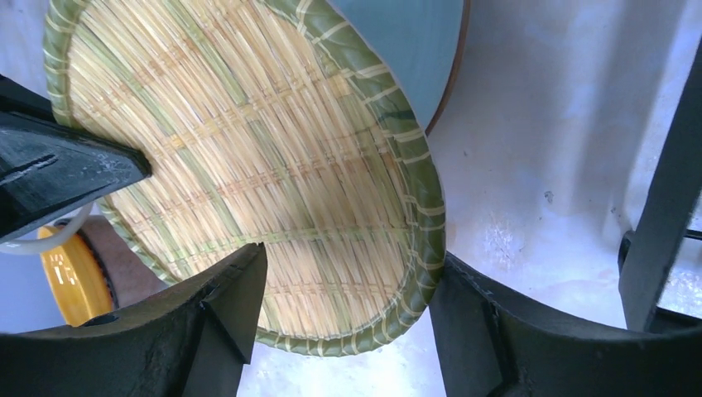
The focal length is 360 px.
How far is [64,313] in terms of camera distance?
1.214 feet

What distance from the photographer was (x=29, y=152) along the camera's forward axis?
5.97 inches

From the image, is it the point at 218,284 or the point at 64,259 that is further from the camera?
the point at 64,259

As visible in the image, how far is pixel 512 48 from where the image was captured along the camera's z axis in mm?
160

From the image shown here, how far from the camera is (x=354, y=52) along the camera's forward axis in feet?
0.29

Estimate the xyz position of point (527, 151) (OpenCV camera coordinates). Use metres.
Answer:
(0.084, -0.023, 0.169)

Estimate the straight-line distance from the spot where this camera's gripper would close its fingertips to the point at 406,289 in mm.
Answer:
36

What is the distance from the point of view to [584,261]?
0.17 m

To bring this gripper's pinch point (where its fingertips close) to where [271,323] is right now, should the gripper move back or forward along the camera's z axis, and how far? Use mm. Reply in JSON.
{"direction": "forward", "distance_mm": 29}

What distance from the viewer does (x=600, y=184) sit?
156 millimetres

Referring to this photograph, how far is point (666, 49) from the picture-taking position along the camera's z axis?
0.439ft

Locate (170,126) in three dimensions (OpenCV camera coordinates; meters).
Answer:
(-0.076, -0.031, 0.149)

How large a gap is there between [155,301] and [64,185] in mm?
118

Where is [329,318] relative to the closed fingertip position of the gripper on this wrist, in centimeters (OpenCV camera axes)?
(-0.6, 3.2, 0.9)

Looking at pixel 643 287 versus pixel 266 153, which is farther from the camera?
pixel 266 153

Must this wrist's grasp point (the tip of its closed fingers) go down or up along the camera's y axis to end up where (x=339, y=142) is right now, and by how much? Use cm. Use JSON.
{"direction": "up", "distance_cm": 4.0}

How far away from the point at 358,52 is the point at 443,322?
0.09m

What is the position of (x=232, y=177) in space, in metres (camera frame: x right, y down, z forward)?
(-0.050, -0.010, 0.150)

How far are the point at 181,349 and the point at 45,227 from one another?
318 millimetres

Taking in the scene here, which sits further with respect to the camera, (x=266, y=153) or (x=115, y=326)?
(x=266, y=153)

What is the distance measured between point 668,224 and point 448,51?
104 millimetres

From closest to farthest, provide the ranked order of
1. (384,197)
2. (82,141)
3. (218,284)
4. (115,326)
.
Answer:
1. (115,326)
2. (218,284)
3. (384,197)
4. (82,141)

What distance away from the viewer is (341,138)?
0.12 meters

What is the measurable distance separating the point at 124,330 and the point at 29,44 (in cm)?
54.3

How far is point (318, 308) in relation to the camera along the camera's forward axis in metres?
0.16

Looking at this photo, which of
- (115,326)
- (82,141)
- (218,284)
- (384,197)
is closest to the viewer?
(115,326)

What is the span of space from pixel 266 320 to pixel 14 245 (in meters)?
0.23
